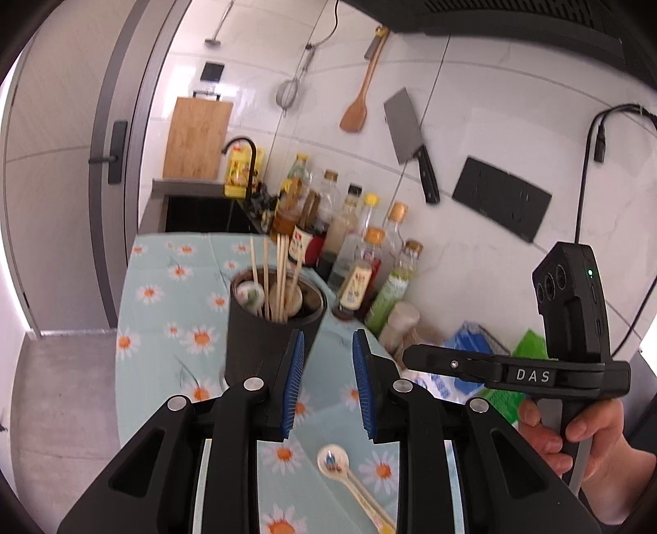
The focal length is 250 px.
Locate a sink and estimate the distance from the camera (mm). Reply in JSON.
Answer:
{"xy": [201, 214], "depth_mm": 986}

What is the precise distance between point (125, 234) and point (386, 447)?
129.0 cm

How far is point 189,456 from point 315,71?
111.6 centimetres

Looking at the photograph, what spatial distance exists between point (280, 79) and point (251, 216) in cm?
66.4

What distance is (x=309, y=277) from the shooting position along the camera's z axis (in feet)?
2.09

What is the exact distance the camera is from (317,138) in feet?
2.50

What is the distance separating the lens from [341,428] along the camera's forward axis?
0.31 m

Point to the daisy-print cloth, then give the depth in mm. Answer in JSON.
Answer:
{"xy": [164, 312], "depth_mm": 377}

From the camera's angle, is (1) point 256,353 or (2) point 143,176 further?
(2) point 143,176

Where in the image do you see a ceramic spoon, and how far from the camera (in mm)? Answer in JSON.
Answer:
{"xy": [334, 461], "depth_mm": 256}

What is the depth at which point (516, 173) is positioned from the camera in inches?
12.14

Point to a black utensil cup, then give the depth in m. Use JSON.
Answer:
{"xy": [267, 333], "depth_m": 0.229}

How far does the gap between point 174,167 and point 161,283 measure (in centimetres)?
71.3

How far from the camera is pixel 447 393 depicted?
0.36 m

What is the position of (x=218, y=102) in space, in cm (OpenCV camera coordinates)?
(-46.5, -72.1, 80.5)

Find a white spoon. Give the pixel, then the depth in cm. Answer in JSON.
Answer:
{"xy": [249, 293], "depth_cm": 25.2}

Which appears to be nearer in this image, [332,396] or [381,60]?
[332,396]

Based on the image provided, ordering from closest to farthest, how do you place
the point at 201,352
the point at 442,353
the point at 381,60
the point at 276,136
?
the point at 442,353 < the point at 201,352 < the point at 381,60 < the point at 276,136

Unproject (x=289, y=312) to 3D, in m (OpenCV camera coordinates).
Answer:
(-0.051, 0.048, 0.314)

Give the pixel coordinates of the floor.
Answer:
[62,394]

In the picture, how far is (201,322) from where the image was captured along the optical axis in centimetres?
39.5

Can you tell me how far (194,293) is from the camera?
0.45 m

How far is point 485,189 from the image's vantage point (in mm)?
357
